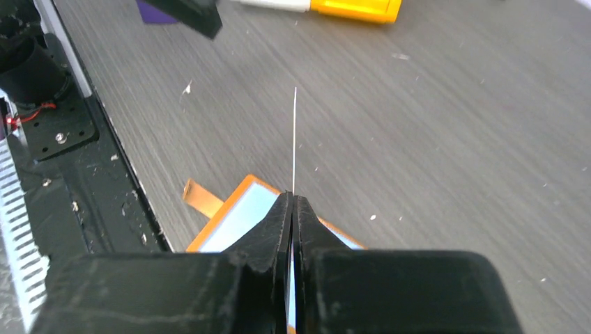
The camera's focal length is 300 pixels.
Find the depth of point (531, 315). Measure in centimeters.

roughly 27.9 centimeters

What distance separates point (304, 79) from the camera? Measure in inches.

roughly 15.6 inches

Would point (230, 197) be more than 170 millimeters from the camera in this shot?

yes

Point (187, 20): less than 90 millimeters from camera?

no

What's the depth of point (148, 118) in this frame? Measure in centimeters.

roughly 36.6 centimeters

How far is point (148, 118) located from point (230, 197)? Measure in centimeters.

roughly 15.2 centimeters

